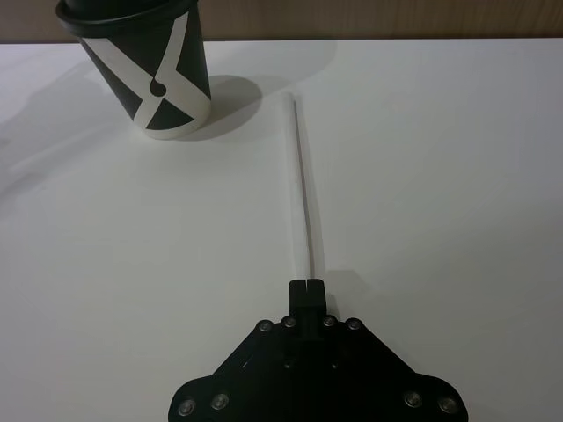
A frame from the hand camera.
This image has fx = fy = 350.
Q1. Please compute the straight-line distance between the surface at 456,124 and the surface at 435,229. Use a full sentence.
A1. The surface at 456,124 and the surface at 435,229 sit about 10.2 centimeters from each other.

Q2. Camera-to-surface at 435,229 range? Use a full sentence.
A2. From the lens, the surface at 435,229 is about 19.9 centimeters away.

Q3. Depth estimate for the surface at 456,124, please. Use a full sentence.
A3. The surface at 456,124 has a depth from the camera of 25.5 centimeters.

